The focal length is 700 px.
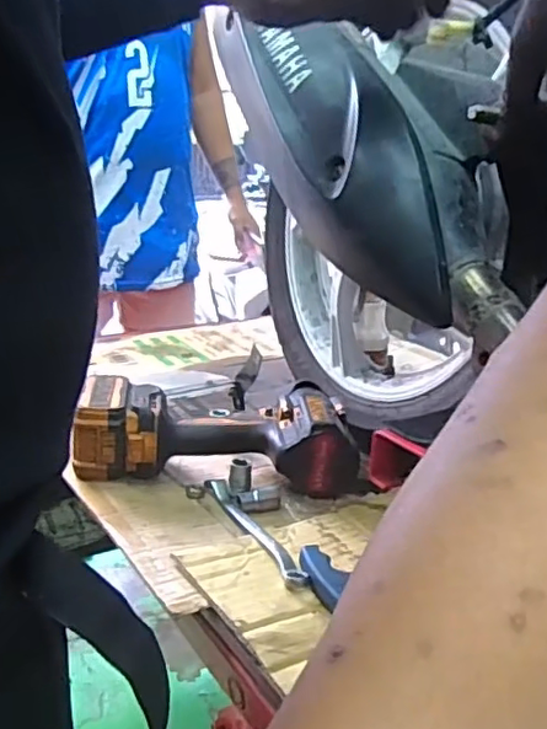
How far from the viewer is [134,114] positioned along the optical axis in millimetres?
1453

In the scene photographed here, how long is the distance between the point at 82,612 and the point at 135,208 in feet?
4.432

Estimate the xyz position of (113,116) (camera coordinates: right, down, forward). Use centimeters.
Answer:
(-32.1, -48.9, 143.3)

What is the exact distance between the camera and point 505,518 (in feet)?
0.633

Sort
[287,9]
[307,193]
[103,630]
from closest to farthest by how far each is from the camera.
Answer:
[103,630] → [287,9] → [307,193]

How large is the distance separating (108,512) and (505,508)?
476 millimetres

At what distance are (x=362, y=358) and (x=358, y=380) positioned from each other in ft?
0.083

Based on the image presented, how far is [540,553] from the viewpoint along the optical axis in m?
0.187

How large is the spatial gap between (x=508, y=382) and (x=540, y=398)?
0.013 meters

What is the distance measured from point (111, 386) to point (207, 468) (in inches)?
5.16

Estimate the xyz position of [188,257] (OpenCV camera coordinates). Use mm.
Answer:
(-202, -246, 1668)

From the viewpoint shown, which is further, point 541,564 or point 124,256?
point 124,256

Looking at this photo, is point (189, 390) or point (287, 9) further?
point (189, 390)

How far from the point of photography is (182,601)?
493mm

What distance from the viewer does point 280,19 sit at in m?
0.474

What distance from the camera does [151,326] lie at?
5.610 feet

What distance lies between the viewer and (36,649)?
10.45 inches

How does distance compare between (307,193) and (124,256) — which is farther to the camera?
(124,256)

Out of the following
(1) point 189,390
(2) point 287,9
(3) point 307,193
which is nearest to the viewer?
(2) point 287,9

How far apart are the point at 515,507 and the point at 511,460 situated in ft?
0.058

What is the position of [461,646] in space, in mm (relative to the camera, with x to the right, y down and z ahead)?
(47, 70, 174)

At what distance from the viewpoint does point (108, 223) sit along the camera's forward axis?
4.919 feet

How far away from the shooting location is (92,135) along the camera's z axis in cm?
143.4
